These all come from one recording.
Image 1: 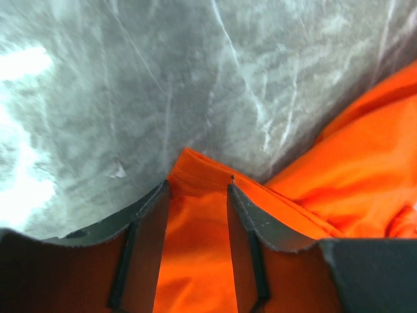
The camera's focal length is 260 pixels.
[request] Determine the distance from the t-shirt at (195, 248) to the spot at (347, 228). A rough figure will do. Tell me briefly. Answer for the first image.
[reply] 14 cm
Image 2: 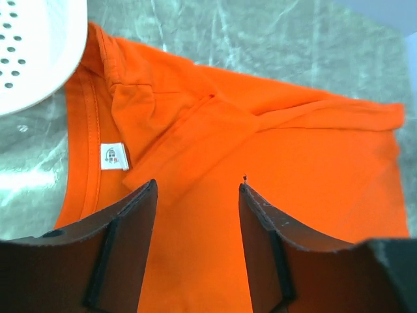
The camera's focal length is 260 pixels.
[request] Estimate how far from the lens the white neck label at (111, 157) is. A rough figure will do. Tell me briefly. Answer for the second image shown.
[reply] It's 25 cm away.
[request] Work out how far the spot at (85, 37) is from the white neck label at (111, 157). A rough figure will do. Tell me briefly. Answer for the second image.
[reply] Just about 11 cm.
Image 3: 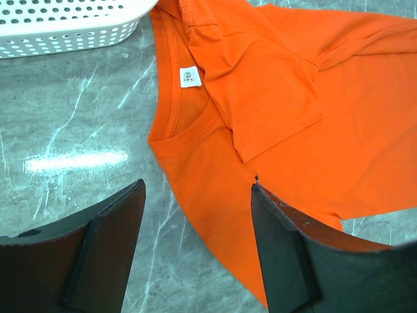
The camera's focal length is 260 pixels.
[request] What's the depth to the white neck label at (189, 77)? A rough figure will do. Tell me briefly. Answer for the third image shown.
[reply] That's 32 cm.
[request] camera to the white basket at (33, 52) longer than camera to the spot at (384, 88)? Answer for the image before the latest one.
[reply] No
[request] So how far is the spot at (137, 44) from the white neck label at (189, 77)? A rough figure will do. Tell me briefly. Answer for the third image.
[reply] The distance is about 7 cm.
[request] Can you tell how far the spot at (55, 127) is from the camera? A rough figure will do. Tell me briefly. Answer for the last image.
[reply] 28 cm from the camera.
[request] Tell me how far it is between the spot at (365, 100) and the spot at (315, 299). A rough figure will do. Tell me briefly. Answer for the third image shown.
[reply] It comes to 43 cm.
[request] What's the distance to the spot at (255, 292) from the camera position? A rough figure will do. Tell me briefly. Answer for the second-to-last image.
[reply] 10 cm.
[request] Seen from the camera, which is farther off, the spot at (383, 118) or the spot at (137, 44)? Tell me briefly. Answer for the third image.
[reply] The spot at (383, 118) sits farther back.
